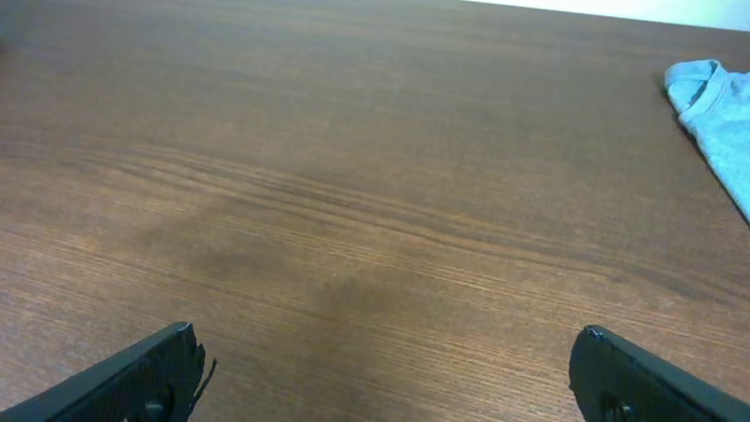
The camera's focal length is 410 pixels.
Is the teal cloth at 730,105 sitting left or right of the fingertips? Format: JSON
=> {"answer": "right"}
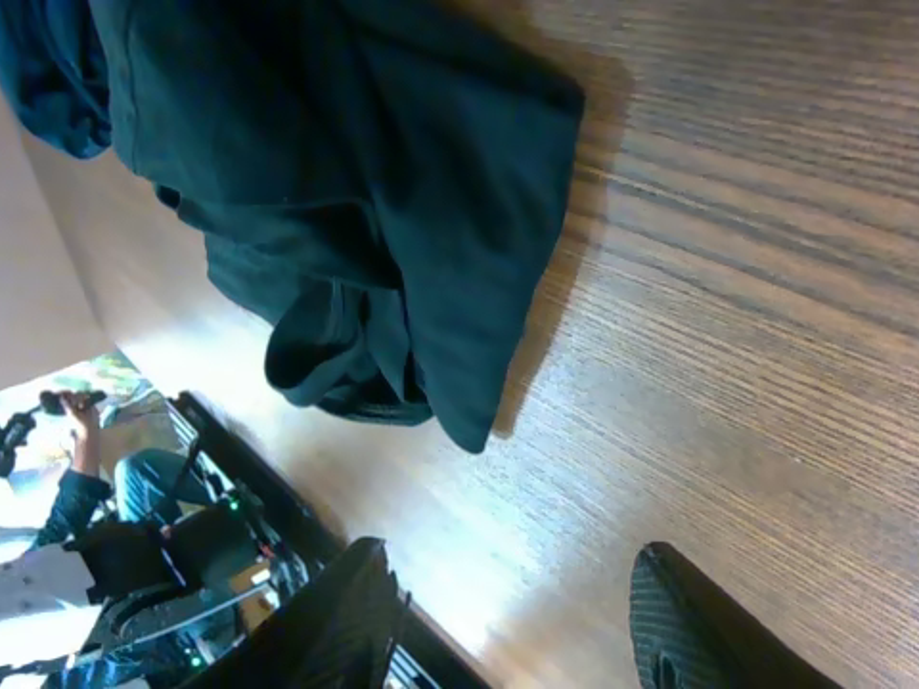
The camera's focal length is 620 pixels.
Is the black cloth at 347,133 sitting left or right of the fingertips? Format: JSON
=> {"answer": "left"}
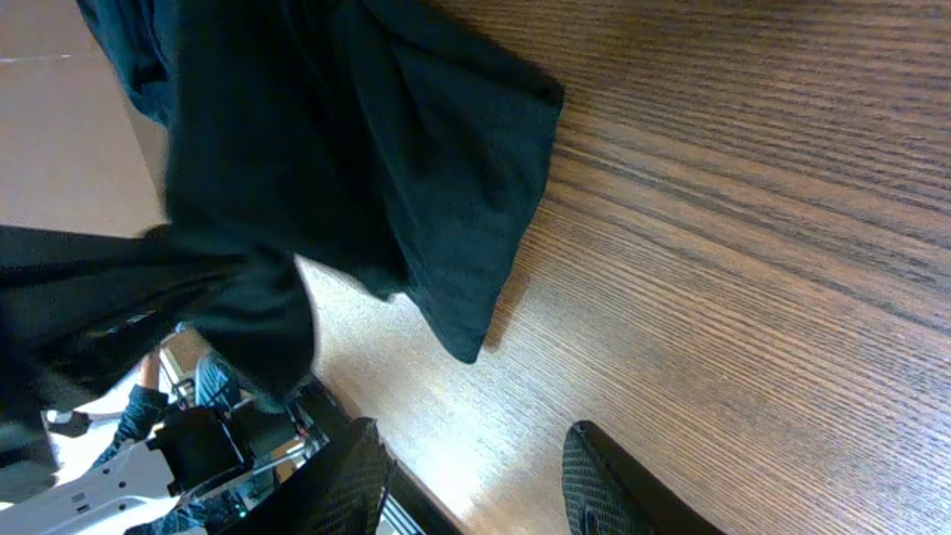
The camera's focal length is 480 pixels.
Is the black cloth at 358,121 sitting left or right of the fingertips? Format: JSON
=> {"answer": "left"}
